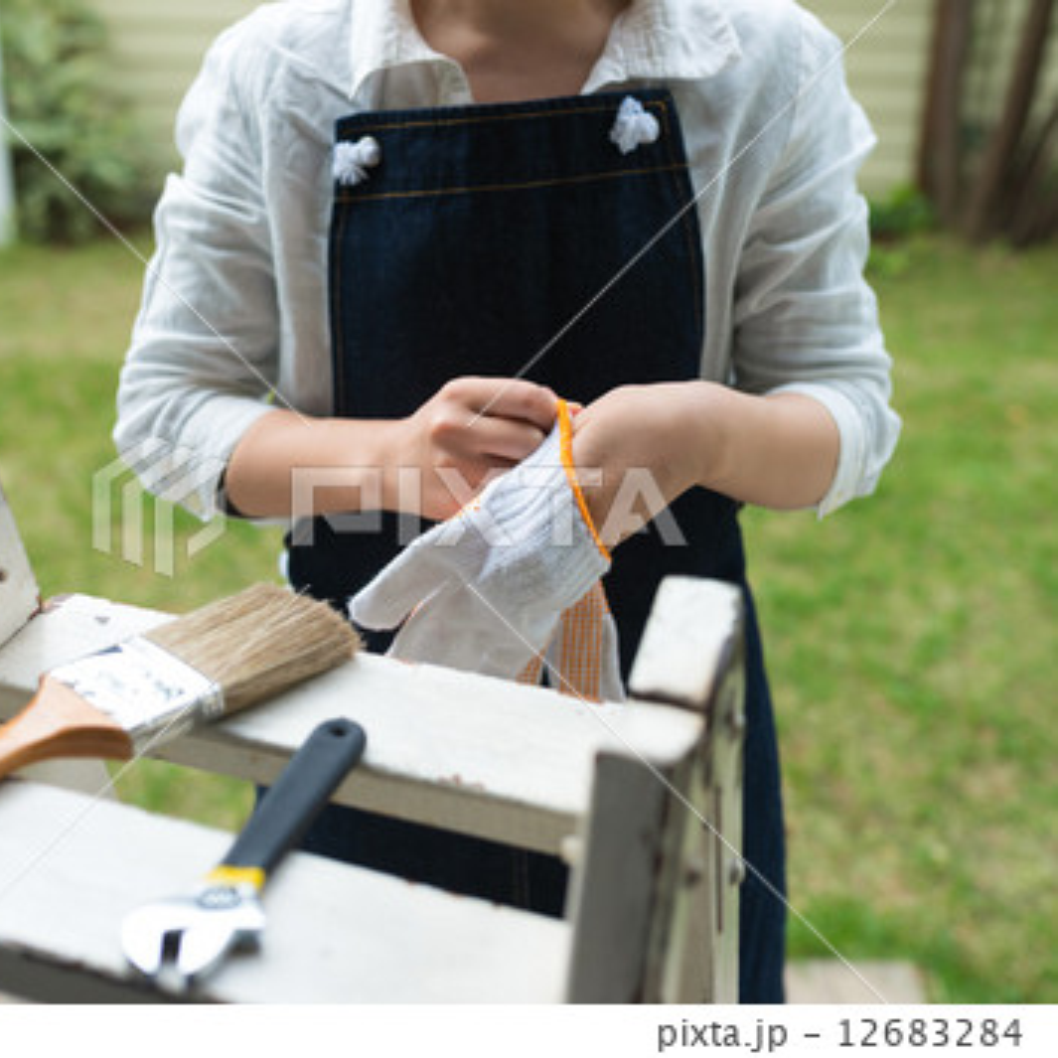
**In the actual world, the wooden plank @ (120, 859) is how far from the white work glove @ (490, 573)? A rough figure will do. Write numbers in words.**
Twenty-seven centimetres

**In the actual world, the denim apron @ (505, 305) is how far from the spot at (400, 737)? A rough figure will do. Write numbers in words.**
Thirty-three centimetres

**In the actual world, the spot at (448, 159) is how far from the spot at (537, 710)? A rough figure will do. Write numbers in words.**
Thirty-seven centimetres

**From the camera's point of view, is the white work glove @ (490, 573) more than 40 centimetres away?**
Yes

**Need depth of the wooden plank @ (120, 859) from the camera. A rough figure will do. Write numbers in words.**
Seventy-six centimetres

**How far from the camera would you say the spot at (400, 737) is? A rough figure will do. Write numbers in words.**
Eighty-four centimetres

